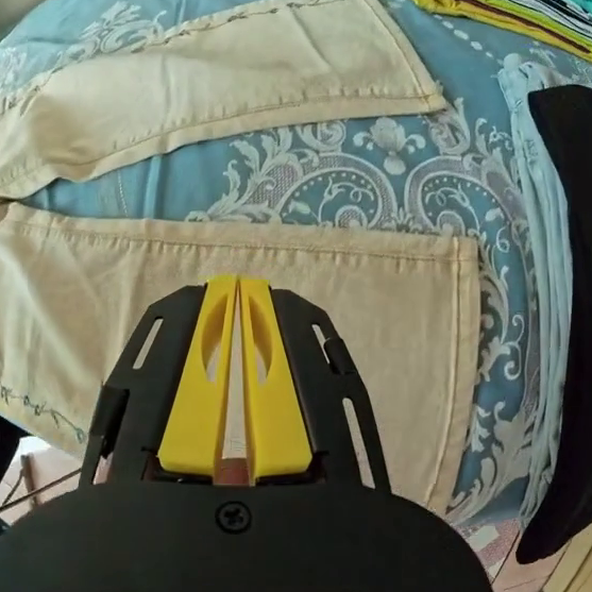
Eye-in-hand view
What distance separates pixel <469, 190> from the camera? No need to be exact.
23 centimeters
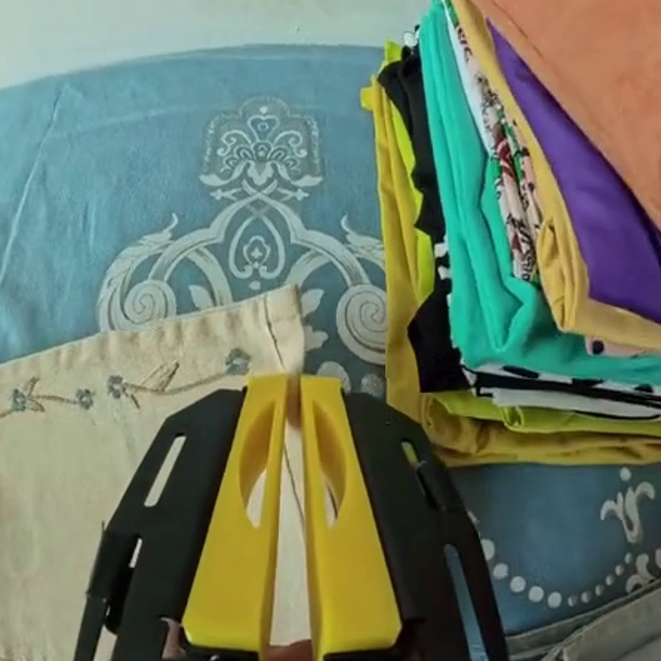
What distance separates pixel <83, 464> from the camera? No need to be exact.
23 centimeters
